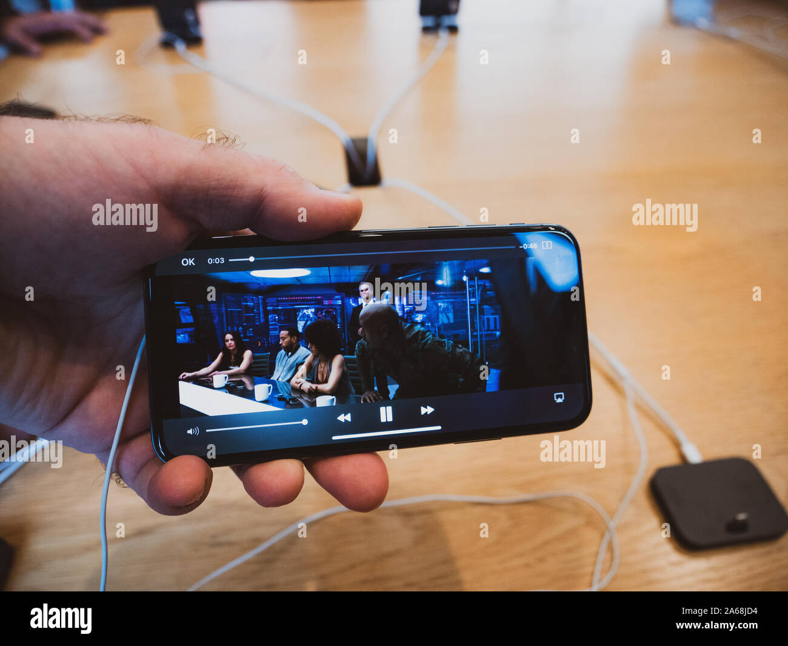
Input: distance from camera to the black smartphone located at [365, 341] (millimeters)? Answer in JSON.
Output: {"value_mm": 170}
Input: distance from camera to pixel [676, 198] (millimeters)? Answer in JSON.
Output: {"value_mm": 254}
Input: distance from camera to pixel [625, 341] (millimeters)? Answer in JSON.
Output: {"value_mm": 210}
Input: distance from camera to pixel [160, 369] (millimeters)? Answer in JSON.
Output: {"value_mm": 164}
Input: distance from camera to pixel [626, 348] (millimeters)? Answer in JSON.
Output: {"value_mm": 208}
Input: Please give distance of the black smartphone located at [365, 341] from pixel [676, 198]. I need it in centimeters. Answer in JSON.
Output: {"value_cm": 18.0}
